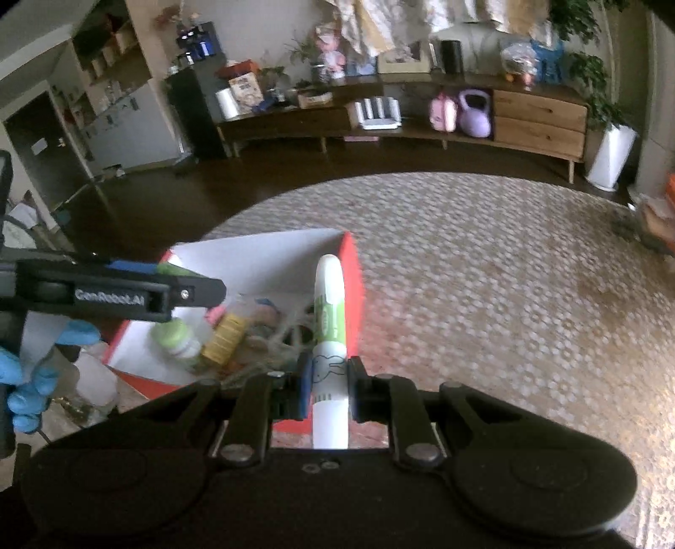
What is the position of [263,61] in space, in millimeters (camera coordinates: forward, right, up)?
(1907, -513, 1733)

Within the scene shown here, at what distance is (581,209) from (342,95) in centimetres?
167.3

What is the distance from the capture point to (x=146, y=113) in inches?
94.09

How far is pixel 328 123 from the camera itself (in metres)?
1.780

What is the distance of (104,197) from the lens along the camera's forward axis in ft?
10.046

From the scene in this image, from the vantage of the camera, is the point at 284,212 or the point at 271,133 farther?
the point at 271,133

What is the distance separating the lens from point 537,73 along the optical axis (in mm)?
1100

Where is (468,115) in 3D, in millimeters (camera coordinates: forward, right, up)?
(1344, 713, 901)

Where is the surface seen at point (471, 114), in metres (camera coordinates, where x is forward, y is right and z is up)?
(1.326, 0.726, 0.898)

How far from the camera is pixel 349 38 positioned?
143.9 centimetres

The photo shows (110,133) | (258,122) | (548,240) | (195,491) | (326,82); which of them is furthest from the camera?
(110,133)

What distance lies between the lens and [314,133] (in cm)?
188.8

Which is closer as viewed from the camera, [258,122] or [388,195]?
[388,195]

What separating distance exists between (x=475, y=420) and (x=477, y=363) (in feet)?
0.957

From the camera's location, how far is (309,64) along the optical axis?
170.4cm

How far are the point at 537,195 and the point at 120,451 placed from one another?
26.38 inches

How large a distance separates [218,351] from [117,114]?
3825 mm

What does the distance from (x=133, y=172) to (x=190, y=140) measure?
1.554 m

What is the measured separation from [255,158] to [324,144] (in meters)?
0.626

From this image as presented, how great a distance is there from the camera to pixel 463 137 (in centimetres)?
144.9

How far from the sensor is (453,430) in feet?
0.238

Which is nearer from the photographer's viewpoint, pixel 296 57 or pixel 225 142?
pixel 296 57

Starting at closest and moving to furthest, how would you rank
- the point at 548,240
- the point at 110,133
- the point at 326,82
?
the point at 548,240
the point at 326,82
the point at 110,133
